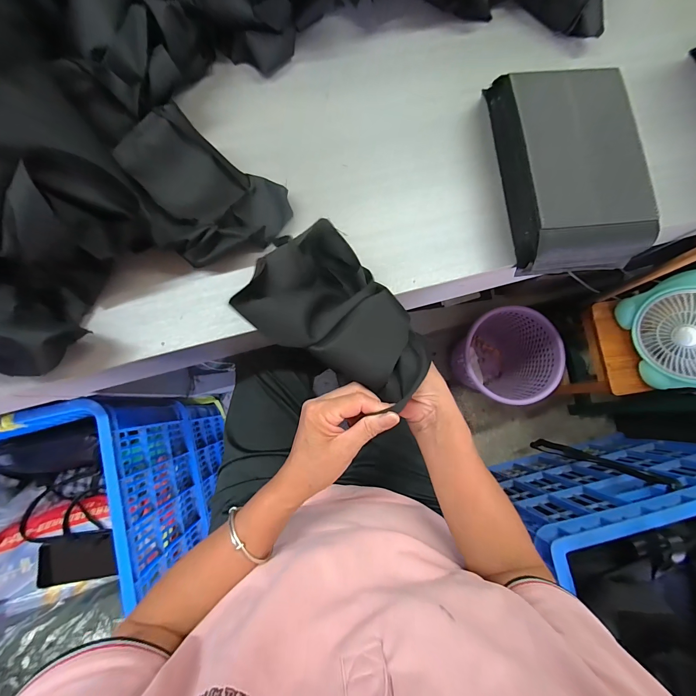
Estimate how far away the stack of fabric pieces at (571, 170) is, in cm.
44.2
